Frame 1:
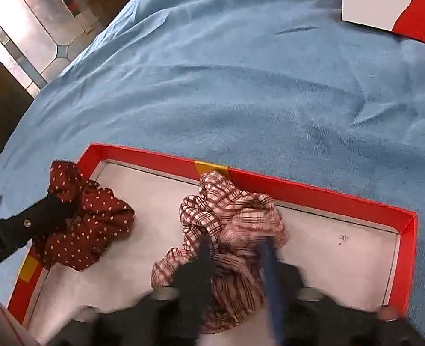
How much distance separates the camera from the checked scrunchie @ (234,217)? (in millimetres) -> 134 mm
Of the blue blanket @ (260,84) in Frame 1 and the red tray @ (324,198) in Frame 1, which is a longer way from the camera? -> the blue blanket
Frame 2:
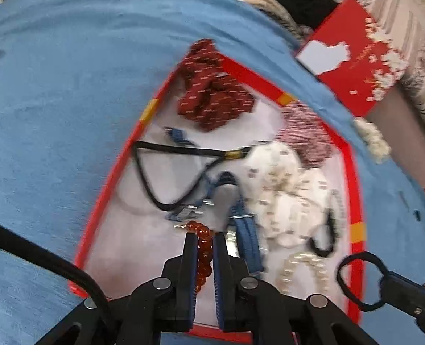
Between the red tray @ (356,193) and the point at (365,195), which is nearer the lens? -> the red tray @ (356,193)
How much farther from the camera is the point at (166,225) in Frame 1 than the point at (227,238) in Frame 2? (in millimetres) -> 33 mm
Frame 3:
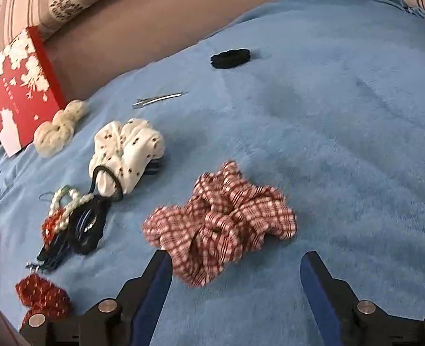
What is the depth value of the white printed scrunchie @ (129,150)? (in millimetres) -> 225 mm
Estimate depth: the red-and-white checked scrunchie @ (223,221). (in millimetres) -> 139 mm
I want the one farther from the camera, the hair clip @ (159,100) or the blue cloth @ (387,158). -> the hair clip
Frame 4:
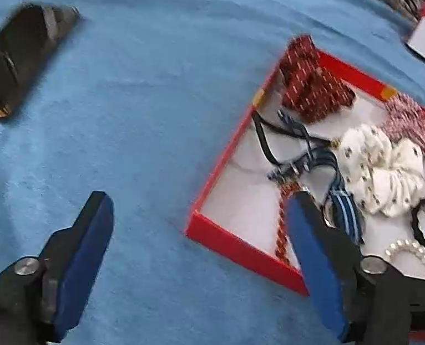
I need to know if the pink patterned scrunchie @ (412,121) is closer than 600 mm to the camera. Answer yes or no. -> yes
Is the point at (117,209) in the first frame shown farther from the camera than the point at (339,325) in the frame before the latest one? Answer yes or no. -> yes
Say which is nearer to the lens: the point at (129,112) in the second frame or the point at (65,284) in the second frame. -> the point at (65,284) in the second frame
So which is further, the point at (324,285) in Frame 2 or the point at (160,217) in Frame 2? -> the point at (324,285) in Frame 2
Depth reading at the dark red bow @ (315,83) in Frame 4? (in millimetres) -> 298 mm
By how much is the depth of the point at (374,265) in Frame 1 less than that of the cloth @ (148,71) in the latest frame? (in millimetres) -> 182 mm
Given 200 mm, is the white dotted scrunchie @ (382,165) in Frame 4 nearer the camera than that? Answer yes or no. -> no
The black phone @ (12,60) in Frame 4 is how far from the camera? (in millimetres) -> 261 mm
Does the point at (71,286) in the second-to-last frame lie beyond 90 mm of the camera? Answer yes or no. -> yes
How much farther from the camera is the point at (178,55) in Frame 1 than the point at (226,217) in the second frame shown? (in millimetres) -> 154 mm
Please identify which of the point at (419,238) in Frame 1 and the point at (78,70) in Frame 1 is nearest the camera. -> the point at (419,238) in Frame 1
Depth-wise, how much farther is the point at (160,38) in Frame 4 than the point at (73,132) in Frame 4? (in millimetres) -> 90 mm
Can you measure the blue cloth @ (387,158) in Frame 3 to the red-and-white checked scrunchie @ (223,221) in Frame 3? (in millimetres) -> 128 mm
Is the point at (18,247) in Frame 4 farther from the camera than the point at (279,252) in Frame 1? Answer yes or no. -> yes
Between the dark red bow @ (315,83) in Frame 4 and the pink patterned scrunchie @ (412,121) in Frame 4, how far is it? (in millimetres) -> 114 mm
